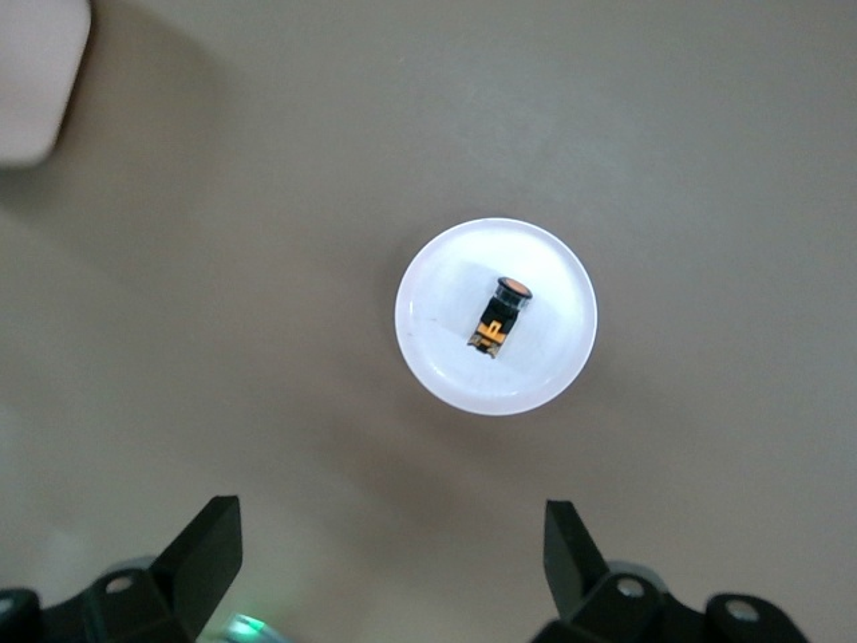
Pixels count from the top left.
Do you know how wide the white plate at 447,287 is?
0.186 m.

